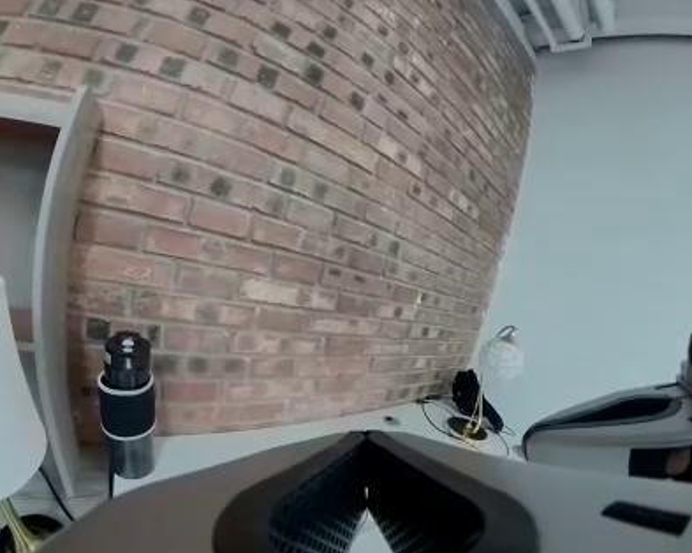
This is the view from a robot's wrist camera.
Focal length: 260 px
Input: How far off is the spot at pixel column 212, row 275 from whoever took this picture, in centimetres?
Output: 47.6 centimetres, roughly.
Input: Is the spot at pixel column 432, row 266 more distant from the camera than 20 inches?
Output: Yes
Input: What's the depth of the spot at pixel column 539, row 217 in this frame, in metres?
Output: The depth is 1.047 metres.
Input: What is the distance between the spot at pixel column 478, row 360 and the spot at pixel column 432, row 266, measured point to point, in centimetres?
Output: About 62.7 centimetres.
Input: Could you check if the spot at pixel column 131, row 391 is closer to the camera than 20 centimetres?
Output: No
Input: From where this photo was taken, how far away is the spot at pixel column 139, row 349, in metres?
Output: Close to 0.340 metres.
